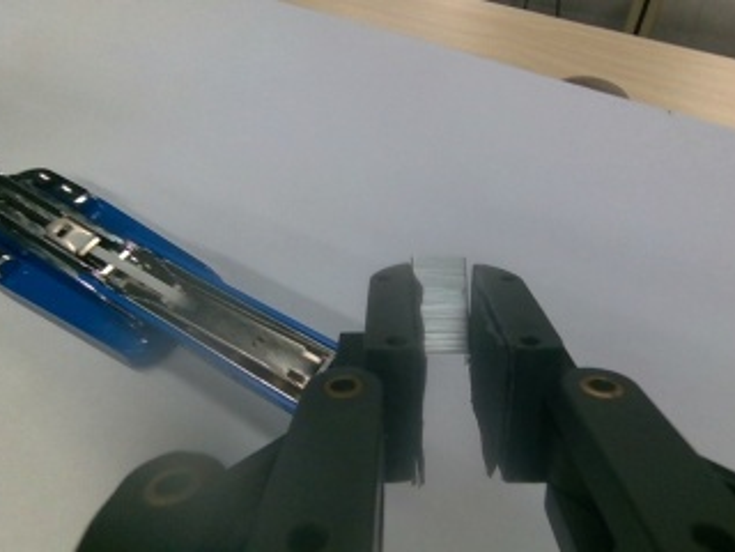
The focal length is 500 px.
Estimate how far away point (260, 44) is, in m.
0.33
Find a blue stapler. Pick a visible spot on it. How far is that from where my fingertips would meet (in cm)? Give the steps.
Where the fingertips would meet: at (436, 304), depth: about 11.2 cm
Blue stapler: at (53, 244), depth: about 20.3 cm
Forward = object depth - fingertip depth = 20.3 - 11.2 = 9.1 cm
Right of the fingertips: about -14.9 cm
Down from the fingertips: about -1.9 cm
Distance = sqrt(forward^2 + right^2 + down^2) = sqrt(9.1^2 + (-14.9)^2 + (-1.9)^2) = 17.6 cm
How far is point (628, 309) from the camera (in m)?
0.20
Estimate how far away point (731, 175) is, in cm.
23.8
